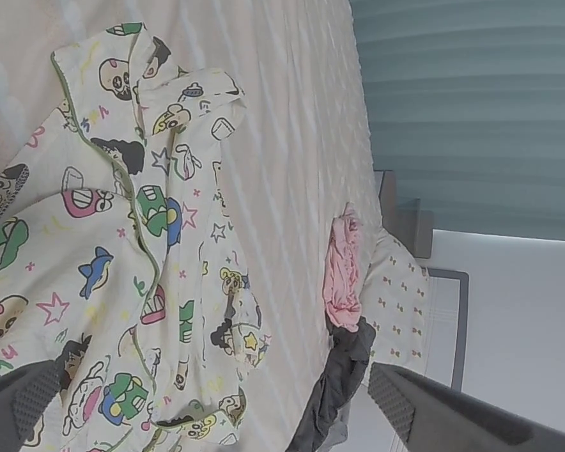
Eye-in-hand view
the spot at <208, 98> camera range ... 29cm.
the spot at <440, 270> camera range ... 168cm.
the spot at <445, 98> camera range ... 137cm.
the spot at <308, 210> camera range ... 70cm.
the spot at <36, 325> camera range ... 17cm.
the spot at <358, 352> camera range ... 93cm.
